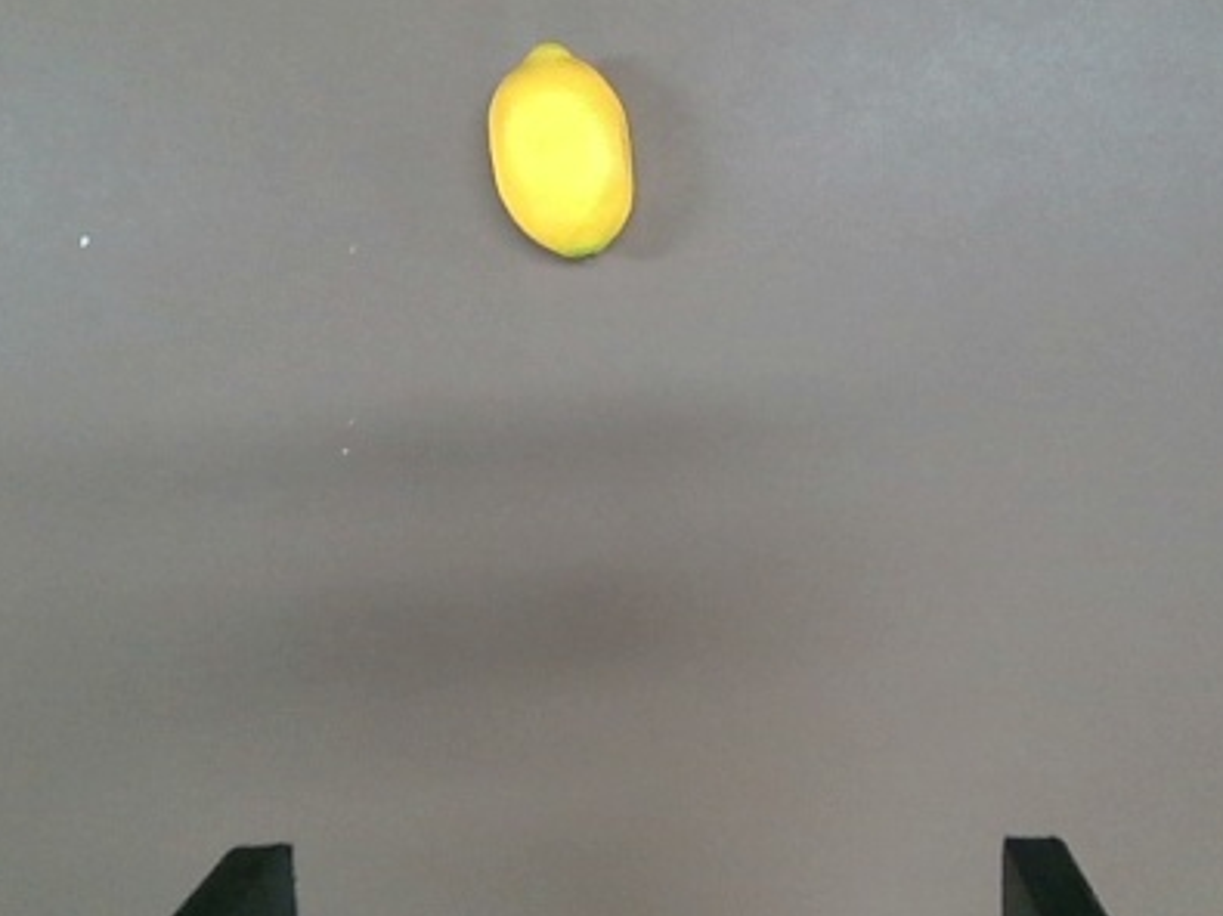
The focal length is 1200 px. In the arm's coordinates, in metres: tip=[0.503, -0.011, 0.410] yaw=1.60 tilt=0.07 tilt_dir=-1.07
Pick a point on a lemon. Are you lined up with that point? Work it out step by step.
Lemon: at (558, 140)
Spot straight below the gripper: (753, 422)
Error right in the picture ≈ -0.078 m
Error up in the picture ≈ 0.127 m
Picture right, in the arm's axes = (cos(yaw), sin(yaw)) = (cos(1.60), sin(1.60)) = (-0.029, 1.000)
Picture up, in the arm's axes = (-sin(yaw), cos(yaw)) = (-1.000, -0.029)
Move = error right × picture right + error up × picture up = -0.078 × (-0.029, 1.000) + 0.127 × (-1.000, -0.029) = (-0.125, -0.082) m
Target = tip + move = (0.503, -0.011) + (-0.125, -0.082) = (0.378, -0.093) m
Length of the move = √((-0.125)² + (-0.082)²) = 0.149 m
Lined up (within 0.02 m)? 0.149 ≥ 0.02, so no
